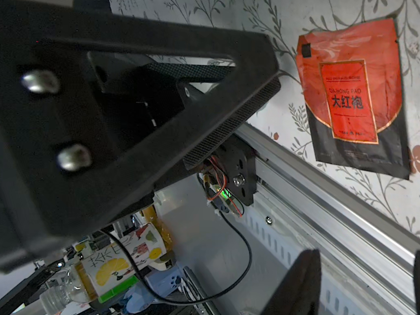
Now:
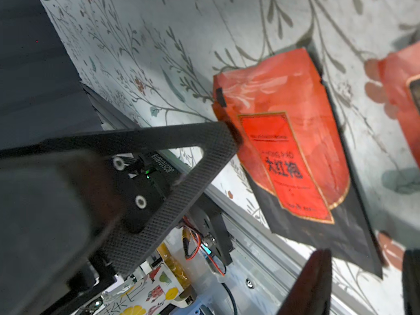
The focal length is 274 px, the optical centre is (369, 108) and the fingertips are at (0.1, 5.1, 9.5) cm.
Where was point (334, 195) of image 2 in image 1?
[384, 120]
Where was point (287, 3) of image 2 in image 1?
out of view
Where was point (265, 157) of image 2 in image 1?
[333, 95]
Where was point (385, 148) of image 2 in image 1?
out of view
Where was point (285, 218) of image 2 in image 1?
[333, 145]
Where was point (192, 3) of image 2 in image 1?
out of view
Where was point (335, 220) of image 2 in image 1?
[380, 140]
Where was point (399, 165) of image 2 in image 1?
out of view
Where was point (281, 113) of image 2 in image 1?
[360, 61]
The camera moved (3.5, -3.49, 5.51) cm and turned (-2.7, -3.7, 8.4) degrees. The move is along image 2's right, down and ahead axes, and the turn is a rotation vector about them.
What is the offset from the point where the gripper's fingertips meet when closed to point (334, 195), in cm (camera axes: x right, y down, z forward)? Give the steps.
Match in image 1: (384, 120)
Lens distortion: small
With the camera's turn undone = (384, 120) rotated by (2.7, 3.7, -8.4) degrees = (402, 104)
Parallax in y = 104 - 195 = -91 px
Pixels from centre = 104 - 108 = -4 px
Depth = (focal length · move down - pixels from centre · move ahead) / parallax = (274 · (-3.49) - (-4) · 5.51) / (-91) = (-956.26 - (-22.04)) / (-91) = -934.22 / (-91) = 10.3 cm
Right of the camera ≈ -1.3 cm
Down from the camera ≈ 3.1 cm
Offset = (right, down, depth) - fingertips = (-1.3, 3.1, 10.3) - (0.1, 5.1, 9.5) = (-1.4, -2.0, 0.8) cm
Is that point where the fingertips would close? no
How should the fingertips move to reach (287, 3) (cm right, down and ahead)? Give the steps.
Match in image 1: out of view, so can't triangulate
Estimated depth ≈ 8.5 cm
Right of the camera ≈ -2.5 cm
Down from the camera ≈ -3.0 cm
Offset = (right, down, depth) - fingertips = (-2.5, -3.0, 8.5) - (0.1, 5.1, 9.5) = (-2.6, -8.1, -1.0) cm
Is that point where the fingertips would close? no
